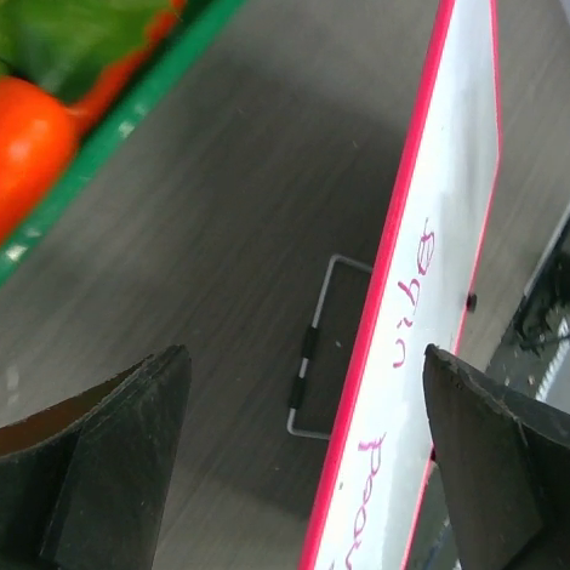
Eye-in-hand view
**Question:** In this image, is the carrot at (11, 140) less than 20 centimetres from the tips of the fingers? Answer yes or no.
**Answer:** Yes.

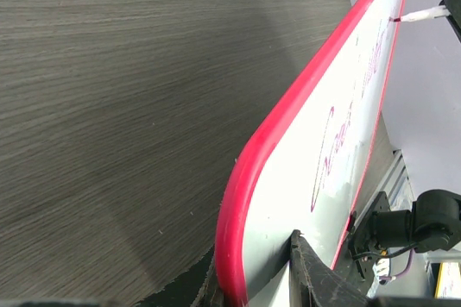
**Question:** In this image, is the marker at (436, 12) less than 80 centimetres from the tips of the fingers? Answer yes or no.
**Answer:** Yes.

